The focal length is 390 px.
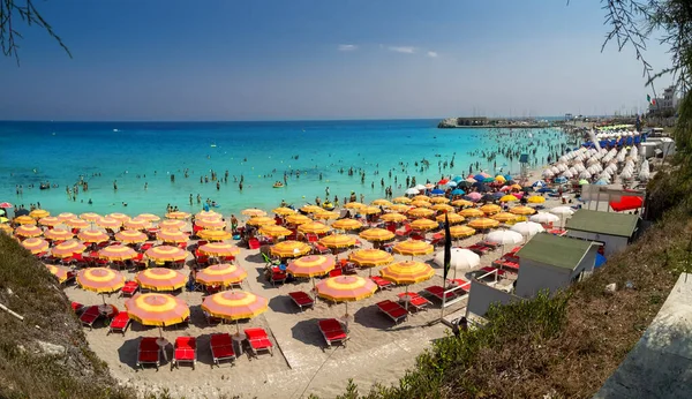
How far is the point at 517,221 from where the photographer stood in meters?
19.4

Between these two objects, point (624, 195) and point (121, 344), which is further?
point (624, 195)

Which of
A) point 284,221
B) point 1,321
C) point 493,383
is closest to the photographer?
point 493,383

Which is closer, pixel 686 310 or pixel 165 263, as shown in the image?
pixel 686 310

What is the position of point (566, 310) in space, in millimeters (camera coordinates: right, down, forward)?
(3690, 1859, 6457)

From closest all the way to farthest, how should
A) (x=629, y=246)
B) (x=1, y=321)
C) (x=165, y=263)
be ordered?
(x=1, y=321)
(x=629, y=246)
(x=165, y=263)

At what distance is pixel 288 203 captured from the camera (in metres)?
32.9

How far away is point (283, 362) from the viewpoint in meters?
9.47

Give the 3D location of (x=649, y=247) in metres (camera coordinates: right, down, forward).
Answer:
(7.89, 1.24, 10.04)

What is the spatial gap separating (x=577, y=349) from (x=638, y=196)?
48.6 ft

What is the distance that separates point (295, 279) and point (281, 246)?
1372mm

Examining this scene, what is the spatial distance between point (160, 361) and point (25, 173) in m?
54.1

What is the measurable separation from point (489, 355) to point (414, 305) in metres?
7.04

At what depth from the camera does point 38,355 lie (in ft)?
18.0

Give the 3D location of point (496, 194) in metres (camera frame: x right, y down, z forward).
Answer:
(10.57, -0.36, 27.14)

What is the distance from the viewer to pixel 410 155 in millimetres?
76250

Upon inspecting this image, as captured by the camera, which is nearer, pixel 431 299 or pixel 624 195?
pixel 431 299

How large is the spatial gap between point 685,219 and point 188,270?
1764 cm

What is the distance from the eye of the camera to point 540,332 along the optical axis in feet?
17.5

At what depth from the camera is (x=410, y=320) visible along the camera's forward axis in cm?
1144

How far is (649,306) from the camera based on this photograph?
6.82 m

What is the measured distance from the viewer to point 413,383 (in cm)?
454

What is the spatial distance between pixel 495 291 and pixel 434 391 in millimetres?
5391
